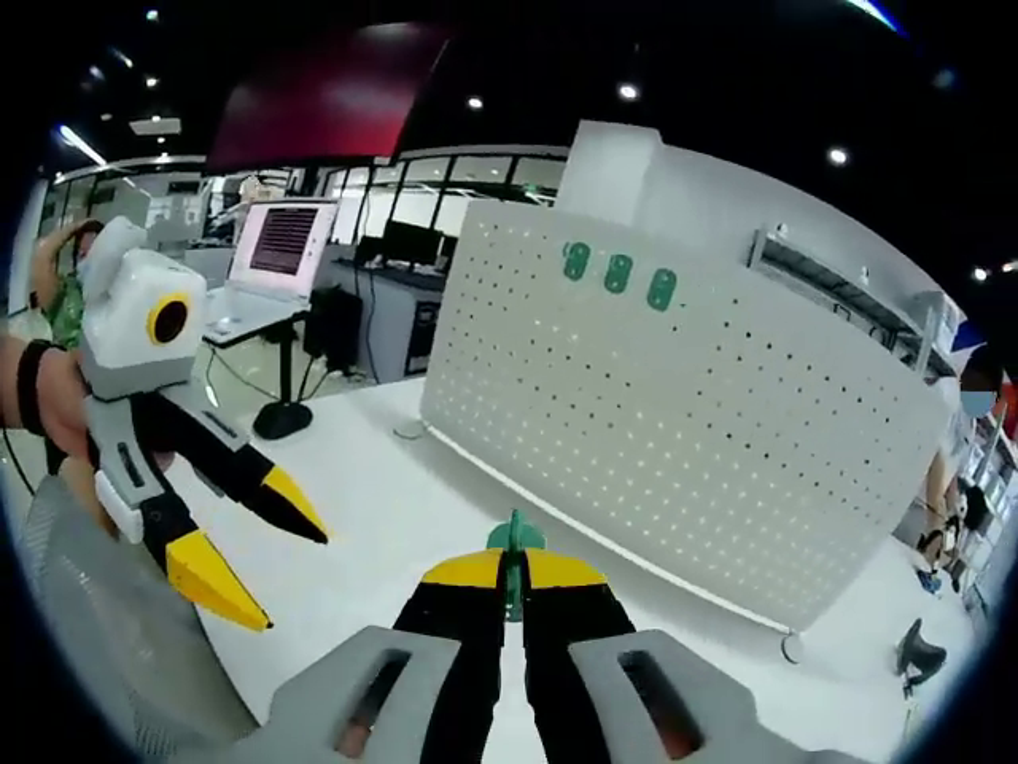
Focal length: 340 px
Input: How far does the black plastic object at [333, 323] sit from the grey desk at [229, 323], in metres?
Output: About 2.043 meters apart.
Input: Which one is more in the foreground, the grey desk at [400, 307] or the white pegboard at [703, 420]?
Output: Pretty sure it's the white pegboard.
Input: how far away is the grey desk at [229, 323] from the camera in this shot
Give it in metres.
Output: Approximately 0.437 meters.
